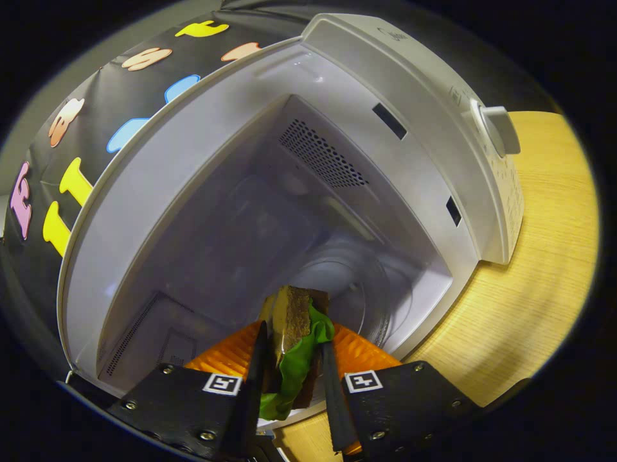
What distance separates the surface at (x=375, y=128) from the camera? Answer: About 81mm.
Tell me how far into the scene the surface at (x=355, y=158) sits, measured from the camera. Answer: About 93mm.
What's the depth to the surface at (x=450, y=283)? Answer: About 124mm.
Which one is more in the foreground, the surface at (x=441, y=194) or the surface at (x=358, y=106)? Answer: The surface at (x=358, y=106).
Guess how far the surface at (x=427, y=344) is from the lens. Answer: About 130mm.
Less than 42mm from the camera: is that where the surface at (x=447, y=198) is? Answer: No.
Please compute the straight-line distance between the surface at (x=375, y=128) and the surface at (x=441, y=194). Answer: About 59mm.
